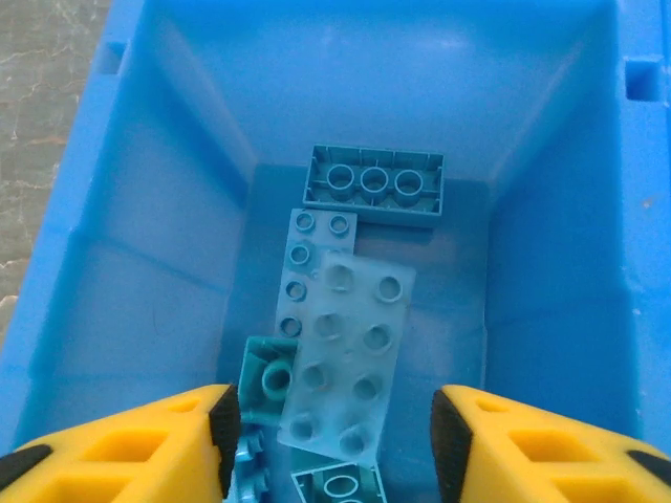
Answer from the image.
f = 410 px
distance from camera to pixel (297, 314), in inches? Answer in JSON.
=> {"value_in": 7.0}
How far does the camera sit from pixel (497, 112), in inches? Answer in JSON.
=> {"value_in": 6.0}
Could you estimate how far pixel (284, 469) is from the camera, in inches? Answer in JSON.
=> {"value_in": 7.1}
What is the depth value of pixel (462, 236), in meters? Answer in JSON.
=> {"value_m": 0.202}
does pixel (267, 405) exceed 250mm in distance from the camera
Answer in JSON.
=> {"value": false}
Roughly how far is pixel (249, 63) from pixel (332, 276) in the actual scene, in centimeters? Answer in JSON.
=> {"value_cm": 8.3}
